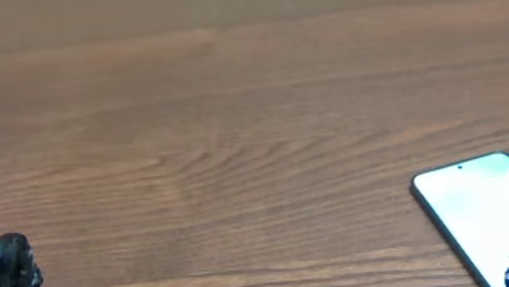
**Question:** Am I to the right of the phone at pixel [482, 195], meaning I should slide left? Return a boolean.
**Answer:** False

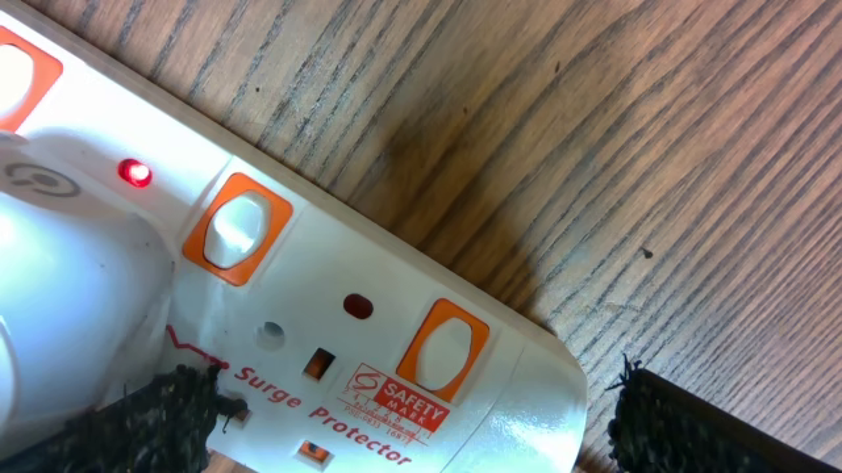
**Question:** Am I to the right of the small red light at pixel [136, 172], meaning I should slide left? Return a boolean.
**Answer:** True

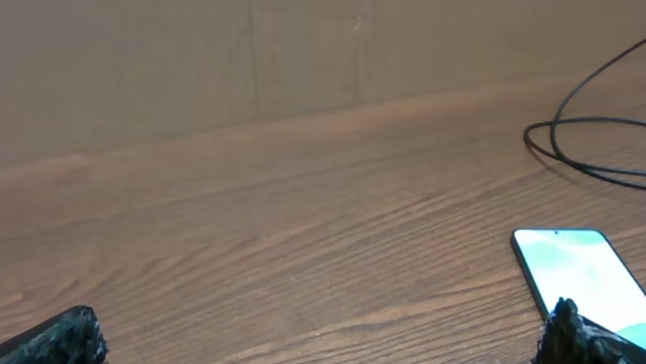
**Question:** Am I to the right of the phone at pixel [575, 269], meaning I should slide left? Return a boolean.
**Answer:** False

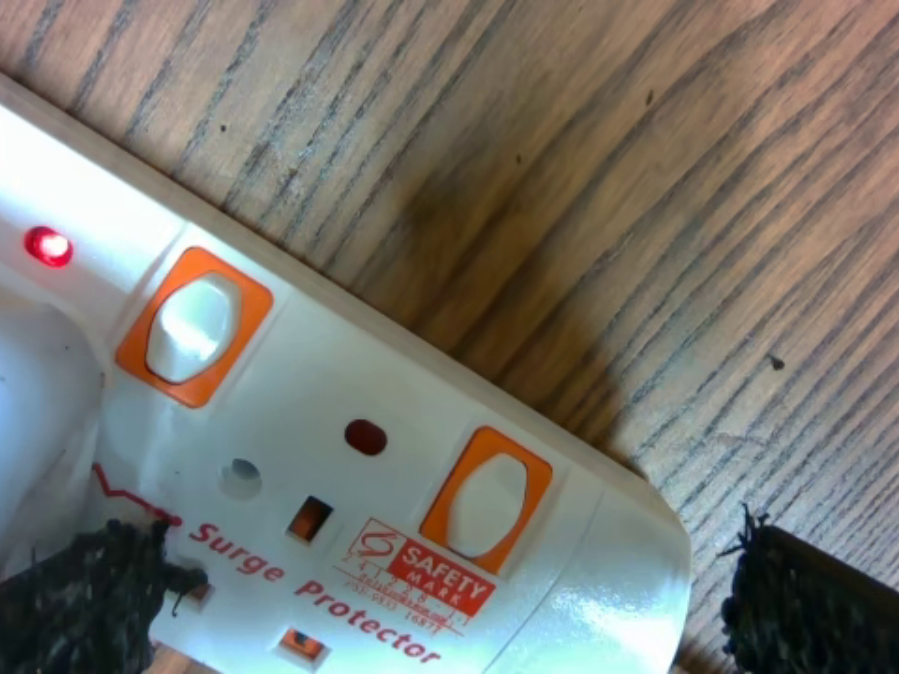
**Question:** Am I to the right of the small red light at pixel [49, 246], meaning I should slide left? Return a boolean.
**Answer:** True

